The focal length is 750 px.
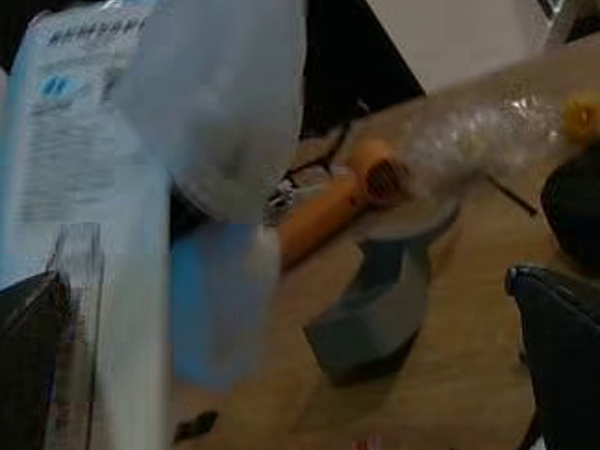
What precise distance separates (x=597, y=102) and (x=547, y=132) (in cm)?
3.4

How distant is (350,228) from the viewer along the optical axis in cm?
55.4

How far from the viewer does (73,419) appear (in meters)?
0.11

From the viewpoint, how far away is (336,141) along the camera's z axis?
27.15 inches

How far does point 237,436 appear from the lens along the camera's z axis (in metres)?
0.43

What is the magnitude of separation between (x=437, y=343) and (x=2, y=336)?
1.078 feet

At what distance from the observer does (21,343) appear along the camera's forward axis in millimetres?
88

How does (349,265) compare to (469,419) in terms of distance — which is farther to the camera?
(349,265)

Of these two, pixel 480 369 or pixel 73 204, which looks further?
pixel 480 369

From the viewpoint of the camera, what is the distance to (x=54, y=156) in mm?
147

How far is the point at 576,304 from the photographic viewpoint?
9.4cm

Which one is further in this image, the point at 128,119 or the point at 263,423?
the point at 263,423

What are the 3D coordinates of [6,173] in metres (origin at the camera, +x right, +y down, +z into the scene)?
(-0.061, -0.011, 0.149)

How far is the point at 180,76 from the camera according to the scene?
5.43 inches

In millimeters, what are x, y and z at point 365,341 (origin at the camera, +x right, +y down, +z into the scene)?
(33, 58, 382)

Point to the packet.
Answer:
(75, 286)

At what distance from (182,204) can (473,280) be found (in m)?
0.29

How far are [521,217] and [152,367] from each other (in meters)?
0.35
